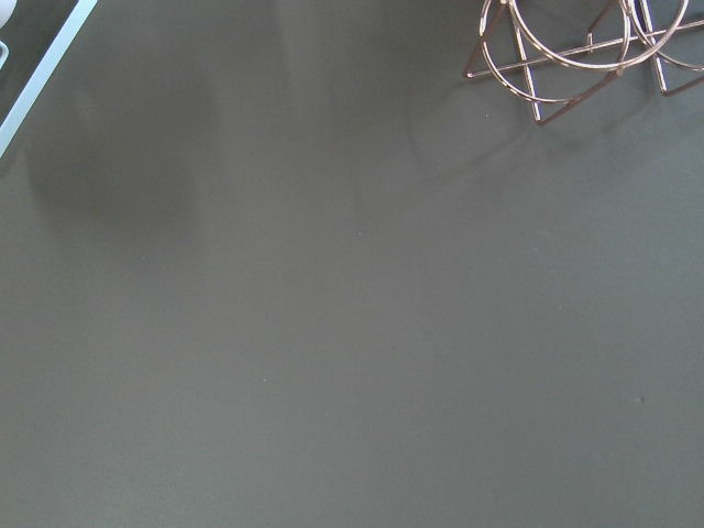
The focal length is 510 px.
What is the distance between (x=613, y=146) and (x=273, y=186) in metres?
0.24

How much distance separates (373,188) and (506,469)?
0.22 metres

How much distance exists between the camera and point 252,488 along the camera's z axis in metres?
0.38

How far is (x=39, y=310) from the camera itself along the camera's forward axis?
14.72 inches

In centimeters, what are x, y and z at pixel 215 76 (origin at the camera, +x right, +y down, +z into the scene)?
(-9.8, -13.6, 36.5)

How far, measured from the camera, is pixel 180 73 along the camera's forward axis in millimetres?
365

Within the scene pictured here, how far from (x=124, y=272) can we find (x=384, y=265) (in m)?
0.19

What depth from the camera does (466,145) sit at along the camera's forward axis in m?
0.36

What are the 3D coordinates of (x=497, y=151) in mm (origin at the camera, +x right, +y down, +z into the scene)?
(103, -82, 362)

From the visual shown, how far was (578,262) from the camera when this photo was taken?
0.36 m

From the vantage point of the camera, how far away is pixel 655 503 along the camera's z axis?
0.37m

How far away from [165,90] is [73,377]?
220 millimetres

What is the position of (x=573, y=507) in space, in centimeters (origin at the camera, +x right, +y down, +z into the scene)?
(16.0, 17.5, 37.0)

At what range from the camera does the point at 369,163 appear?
364 millimetres

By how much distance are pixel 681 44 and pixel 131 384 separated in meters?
0.46

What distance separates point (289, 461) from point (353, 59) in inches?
11.51

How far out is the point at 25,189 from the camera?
0.37 meters

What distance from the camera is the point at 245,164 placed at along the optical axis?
36.7cm
